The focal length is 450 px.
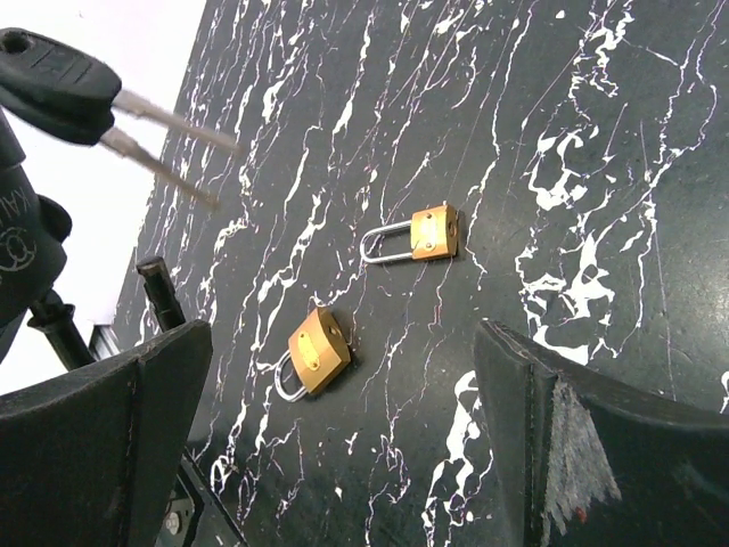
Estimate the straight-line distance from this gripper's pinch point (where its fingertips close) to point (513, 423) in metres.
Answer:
0.062

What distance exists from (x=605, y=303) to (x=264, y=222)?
11.72 inches

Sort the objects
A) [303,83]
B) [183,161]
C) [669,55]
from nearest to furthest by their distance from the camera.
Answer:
[669,55], [303,83], [183,161]

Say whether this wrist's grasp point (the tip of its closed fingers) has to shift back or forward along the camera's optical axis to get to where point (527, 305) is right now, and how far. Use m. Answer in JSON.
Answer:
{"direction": "forward", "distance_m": 0.079}

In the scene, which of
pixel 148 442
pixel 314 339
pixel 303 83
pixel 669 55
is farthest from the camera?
pixel 303 83

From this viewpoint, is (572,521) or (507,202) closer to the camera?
(572,521)

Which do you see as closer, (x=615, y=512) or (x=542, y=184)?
(x=615, y=512)

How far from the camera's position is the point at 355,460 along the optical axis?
290 millimetres

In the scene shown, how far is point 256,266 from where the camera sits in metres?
0.410

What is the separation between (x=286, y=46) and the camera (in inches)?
17.30

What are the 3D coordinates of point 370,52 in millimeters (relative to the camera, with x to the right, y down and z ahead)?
(4, -175, 347)

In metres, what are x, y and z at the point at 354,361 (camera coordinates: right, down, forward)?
(-0.007, 0.057, 0.305)

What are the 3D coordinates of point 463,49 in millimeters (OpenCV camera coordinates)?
(63, -146, 285)

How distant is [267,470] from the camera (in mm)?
351

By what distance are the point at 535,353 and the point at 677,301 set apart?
0.117 metres

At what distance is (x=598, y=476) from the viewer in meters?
0.074

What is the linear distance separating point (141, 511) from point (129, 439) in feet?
0.062

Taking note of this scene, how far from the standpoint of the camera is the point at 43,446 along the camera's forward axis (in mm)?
68

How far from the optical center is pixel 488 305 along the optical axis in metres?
0.243

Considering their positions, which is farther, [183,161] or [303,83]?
[183,161]

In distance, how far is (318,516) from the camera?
30.4 cm

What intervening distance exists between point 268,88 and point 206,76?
0.168 m

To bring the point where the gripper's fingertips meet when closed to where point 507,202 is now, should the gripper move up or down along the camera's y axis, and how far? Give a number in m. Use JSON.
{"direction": "up", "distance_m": 0.058}

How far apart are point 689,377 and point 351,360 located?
0.191m

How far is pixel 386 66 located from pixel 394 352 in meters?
0.210

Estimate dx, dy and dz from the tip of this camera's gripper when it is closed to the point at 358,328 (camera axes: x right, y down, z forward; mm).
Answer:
(3, 18, 159)

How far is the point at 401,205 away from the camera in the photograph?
299 mm
